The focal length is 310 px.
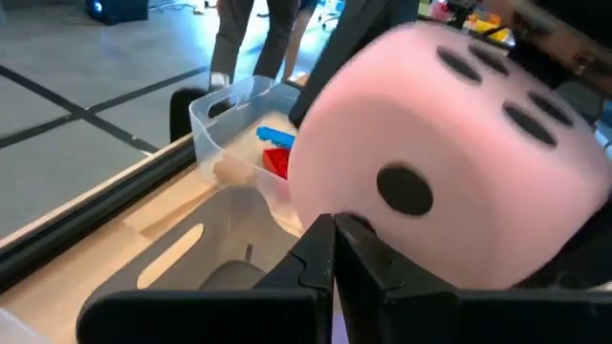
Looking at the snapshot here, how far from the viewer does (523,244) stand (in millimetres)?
74

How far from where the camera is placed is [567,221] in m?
0.071

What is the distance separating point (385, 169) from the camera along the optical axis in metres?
0.088

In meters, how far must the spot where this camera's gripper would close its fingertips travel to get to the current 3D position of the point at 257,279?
0.177

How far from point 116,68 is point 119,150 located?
101.6cm

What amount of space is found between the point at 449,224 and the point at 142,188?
299 millimetres

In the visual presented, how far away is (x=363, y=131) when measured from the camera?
0.285 feet

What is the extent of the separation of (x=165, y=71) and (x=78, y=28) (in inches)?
38.89

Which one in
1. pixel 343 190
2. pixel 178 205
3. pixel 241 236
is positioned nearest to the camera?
pixel 343 190

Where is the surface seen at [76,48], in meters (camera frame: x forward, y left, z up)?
(2.314, 1.747, 0.959)

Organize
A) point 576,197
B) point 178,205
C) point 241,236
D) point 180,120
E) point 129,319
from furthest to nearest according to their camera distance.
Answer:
1. point 180,120
2. point 178,205
3. point 241,236
4. point 576,197
5. point 129,319

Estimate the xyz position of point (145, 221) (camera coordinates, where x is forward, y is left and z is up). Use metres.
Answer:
(0.288, 0.152, -0.043)

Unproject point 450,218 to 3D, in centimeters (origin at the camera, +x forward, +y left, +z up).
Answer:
(8.1, -3.7, -1.1)

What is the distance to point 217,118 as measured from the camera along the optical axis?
361 millimetres

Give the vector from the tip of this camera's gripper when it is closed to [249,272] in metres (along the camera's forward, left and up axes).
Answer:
(0.157, 0.061, -0.065)

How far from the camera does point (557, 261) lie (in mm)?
79

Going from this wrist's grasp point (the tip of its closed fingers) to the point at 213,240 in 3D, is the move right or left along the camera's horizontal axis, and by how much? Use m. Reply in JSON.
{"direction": "left", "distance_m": 0.086}

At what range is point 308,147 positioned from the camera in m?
0.101

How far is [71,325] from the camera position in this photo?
209 millimetres

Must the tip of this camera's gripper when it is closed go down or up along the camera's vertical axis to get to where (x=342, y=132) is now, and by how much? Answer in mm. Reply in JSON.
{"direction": "up", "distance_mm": 32}

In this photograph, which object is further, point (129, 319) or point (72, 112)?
point (72, 112)

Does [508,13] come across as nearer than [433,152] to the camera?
No

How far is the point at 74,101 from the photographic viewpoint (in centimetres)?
180.0

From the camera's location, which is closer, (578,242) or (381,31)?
(578,242)

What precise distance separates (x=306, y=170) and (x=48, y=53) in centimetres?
287.8

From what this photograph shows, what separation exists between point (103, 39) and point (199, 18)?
1.218 meters
